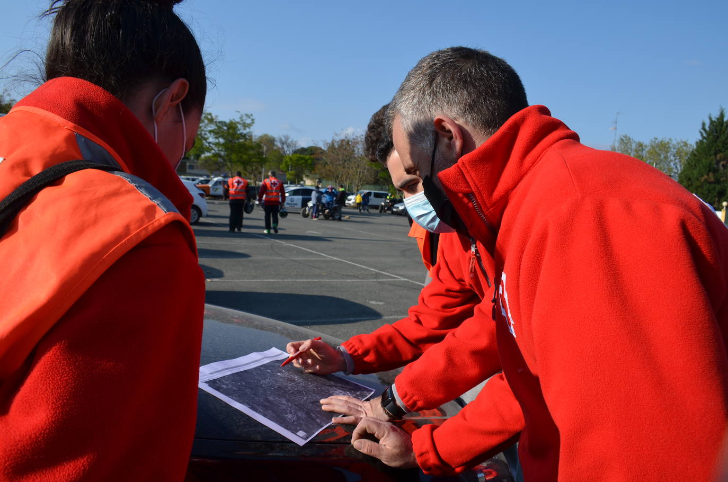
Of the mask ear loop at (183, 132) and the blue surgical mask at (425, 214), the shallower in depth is the mask ear loop.
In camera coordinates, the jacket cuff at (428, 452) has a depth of 104 centimetres.
